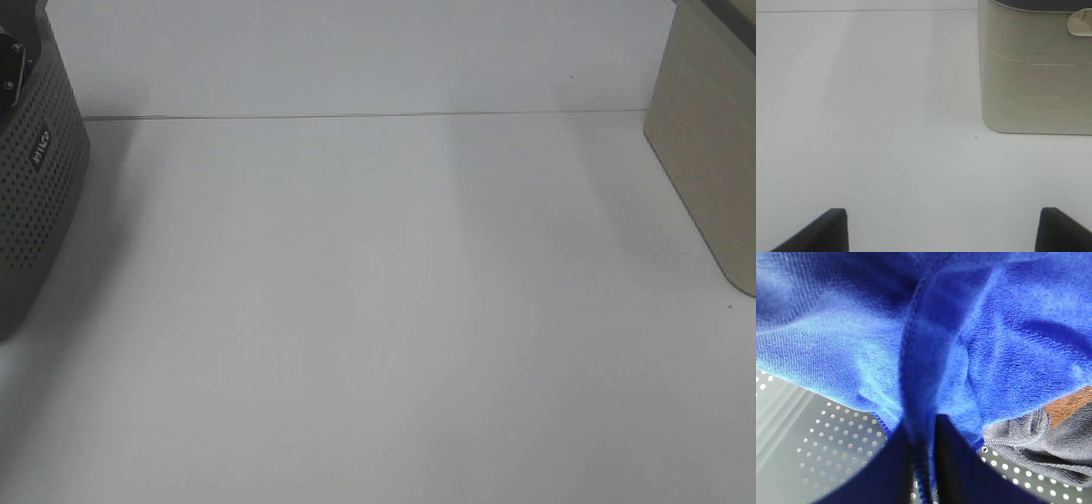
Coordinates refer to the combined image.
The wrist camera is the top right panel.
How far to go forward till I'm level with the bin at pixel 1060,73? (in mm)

273 millimetres

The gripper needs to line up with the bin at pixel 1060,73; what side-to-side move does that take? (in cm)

right by 13.9 centimetres

